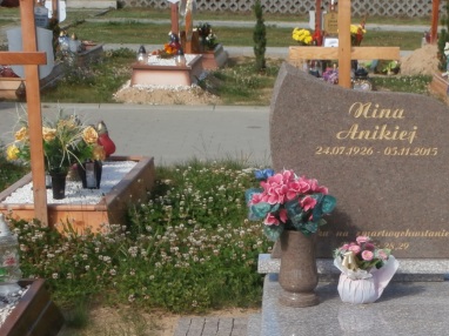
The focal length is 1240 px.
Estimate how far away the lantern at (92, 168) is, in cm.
685.0
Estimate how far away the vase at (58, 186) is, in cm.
650.0
